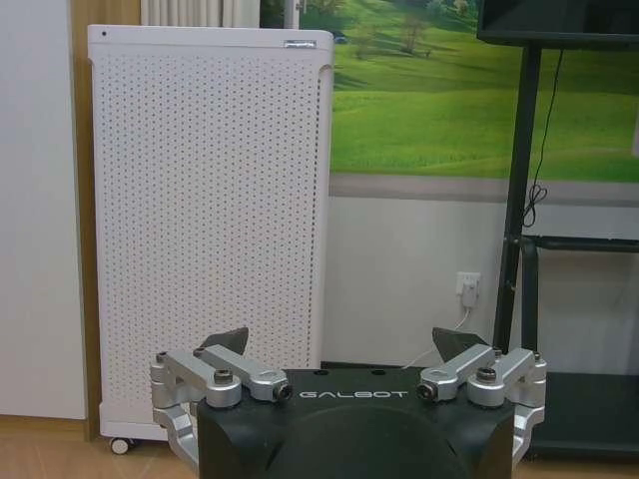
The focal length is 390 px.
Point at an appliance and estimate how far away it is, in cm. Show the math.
Location: (210, 220)
Endpoints: (97, 232), (326, 236)
Span in pixels = √((326 - 97)² + (236 - 232)²) = 229 px
Physical span ≈ 54.8 cm
Depth = focal length × physical span / span in pixels = 390 × 54.8 / 229 = 93.3 cm
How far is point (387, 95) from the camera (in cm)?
135.2
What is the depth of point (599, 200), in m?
1.36
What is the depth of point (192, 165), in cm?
89.9
